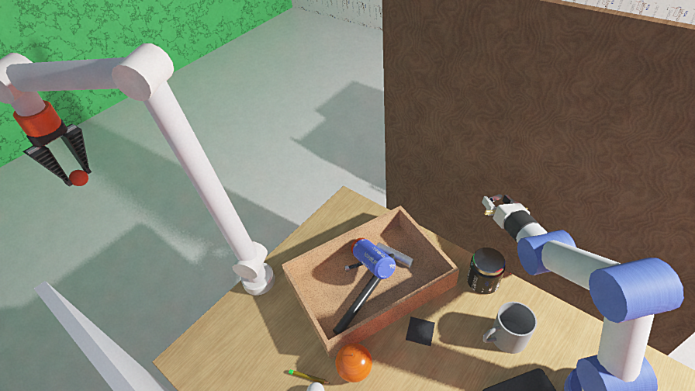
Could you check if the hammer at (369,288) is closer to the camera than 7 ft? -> Yes
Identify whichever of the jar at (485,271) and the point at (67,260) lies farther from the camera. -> The point at (67,260)
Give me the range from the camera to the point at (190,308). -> Approx. 6.9 ft
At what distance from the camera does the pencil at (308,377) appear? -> Approx. 3.1 ft
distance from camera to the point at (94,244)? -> Approx. 8.0 ft
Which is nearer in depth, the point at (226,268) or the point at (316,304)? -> The point at (316,304)
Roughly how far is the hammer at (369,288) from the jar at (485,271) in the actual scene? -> Approx. 1.0 ft
